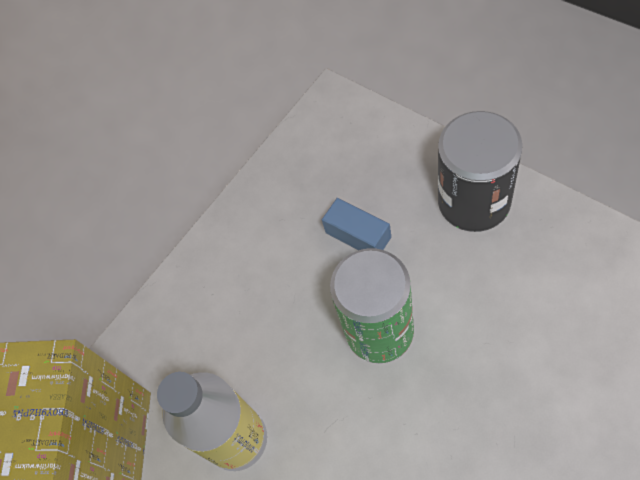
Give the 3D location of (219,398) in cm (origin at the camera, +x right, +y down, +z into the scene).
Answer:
(-7.6, 12.0, 54.3)

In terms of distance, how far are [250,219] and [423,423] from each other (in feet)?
0.92

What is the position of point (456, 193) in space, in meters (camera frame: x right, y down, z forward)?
(0.127, -0.043, 0.665)

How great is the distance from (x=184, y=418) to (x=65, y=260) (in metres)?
1.33

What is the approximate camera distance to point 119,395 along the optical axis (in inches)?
24.55

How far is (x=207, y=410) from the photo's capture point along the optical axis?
1.740 feet

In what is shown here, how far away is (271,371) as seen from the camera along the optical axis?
690mm

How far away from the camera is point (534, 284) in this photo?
691 mm

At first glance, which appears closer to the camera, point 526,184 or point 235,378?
point 235,378

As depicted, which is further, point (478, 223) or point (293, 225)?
point (293, 225)

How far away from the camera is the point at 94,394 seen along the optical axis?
576mm

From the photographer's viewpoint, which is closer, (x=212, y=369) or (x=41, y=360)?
(x=41, y=360)

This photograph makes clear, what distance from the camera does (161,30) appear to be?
2033 mm

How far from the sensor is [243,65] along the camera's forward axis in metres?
1.93

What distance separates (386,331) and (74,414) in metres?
0.25

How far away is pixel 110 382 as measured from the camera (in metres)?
0.61

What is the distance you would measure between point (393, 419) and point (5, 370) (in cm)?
33.2
